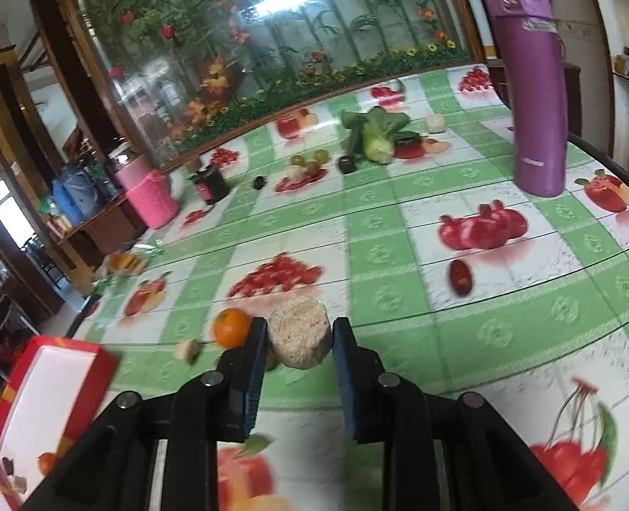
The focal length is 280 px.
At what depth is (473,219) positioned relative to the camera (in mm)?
228

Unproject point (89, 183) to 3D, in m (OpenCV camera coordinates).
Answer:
(-1.287, -0.417, 1.210)

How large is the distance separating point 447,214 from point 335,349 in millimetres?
196

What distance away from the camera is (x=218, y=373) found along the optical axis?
0.265ft

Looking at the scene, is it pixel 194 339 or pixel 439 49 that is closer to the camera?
pixel 194 339

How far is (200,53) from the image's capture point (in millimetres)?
998

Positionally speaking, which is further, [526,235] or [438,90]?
[438,90]

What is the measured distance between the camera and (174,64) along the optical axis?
1.02 meters

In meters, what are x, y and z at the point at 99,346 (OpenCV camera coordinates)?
(-0.226, 0.098, 0.224)

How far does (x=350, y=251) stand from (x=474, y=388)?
0.16 meters

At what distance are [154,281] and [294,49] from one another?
119.9 centimetres

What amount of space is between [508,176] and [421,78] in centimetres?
31.4

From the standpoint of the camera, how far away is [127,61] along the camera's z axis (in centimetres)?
97.2

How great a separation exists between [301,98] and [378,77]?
36.8 centimetres

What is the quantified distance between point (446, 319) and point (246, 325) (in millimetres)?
142

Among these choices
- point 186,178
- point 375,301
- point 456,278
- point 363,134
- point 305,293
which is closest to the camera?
point 456,278

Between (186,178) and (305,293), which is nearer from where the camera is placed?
(305,293)

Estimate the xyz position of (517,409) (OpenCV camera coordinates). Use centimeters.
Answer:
(11.1, 8.2, 10.6)

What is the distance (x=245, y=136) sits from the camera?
564mm

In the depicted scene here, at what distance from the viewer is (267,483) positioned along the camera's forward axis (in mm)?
122

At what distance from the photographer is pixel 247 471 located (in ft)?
0.43

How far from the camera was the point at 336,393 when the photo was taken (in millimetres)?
158

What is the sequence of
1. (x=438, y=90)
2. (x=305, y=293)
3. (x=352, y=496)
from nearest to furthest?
(x=352, y=496) → (x=305, y=293) → (x=438, y=90)
